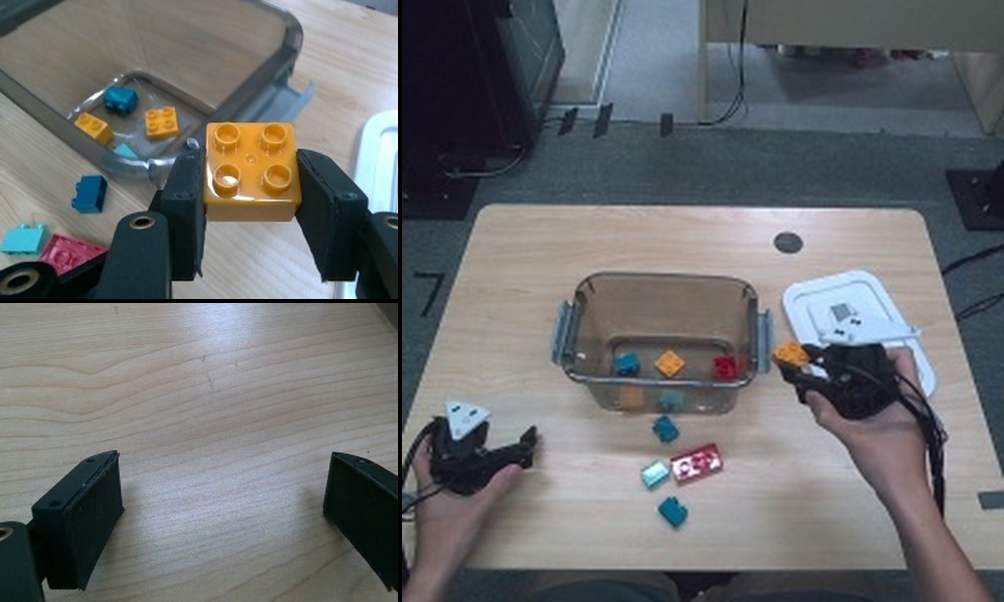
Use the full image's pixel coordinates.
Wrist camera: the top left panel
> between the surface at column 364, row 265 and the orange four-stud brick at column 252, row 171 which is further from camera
orange four-stud brick at column 252, row 171
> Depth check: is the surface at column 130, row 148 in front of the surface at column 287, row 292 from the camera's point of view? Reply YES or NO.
NO
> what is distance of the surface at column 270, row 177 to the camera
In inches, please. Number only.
3.6
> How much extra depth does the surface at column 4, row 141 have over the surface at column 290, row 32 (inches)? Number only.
5.9
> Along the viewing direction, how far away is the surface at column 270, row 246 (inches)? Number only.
9.5
